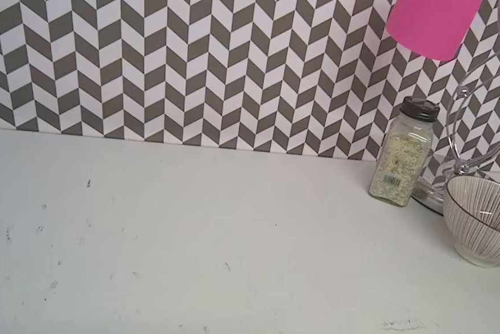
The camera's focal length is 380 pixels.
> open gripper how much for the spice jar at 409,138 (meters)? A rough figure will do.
Somewhere near 0.05 meters.
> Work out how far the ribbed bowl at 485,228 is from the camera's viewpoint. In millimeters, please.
That's 363 millimeters.
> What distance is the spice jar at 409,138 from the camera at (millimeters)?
Its depth is about 438 millimeters.
